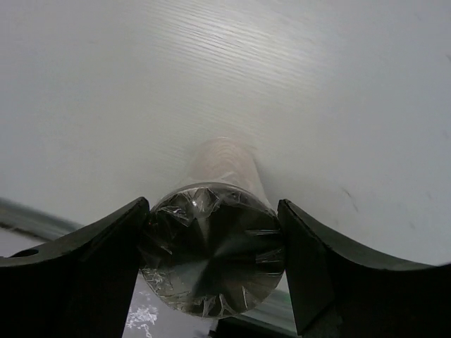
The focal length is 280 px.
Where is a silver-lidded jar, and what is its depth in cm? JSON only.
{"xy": [212, 244], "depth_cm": 11.9}
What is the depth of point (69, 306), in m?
0.073
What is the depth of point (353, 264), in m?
0.064
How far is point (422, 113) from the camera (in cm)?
27.3
